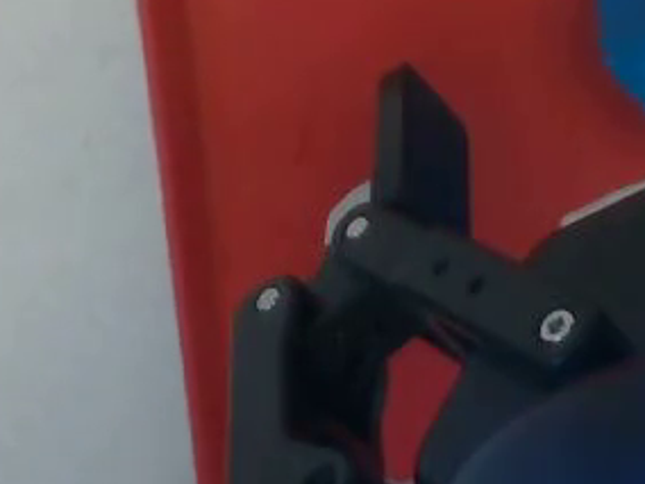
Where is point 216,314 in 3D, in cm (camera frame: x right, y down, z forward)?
(-3.1, 2.2, 41.9)

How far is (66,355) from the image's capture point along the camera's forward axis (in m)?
0.44

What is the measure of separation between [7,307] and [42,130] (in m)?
0.07

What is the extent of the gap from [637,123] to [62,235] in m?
0.17

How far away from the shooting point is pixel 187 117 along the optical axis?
37.3cm

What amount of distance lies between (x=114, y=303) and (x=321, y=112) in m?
0.10

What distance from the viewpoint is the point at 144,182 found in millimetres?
397

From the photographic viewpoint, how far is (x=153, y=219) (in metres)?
0.41

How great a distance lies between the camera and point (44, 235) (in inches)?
16.26

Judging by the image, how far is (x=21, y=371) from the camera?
1.474ft

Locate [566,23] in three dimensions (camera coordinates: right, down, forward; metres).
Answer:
(0.062, -0.056, 0.347)

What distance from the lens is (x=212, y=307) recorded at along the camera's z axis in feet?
1.36

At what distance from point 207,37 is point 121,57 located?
2.5 centimetres

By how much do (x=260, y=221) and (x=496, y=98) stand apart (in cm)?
7.9

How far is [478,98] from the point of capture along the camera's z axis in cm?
36.4

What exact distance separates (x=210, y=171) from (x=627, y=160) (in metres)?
0.12

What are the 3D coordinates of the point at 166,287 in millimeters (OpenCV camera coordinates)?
(-46, 13, 420)

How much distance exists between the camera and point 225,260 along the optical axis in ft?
1.34
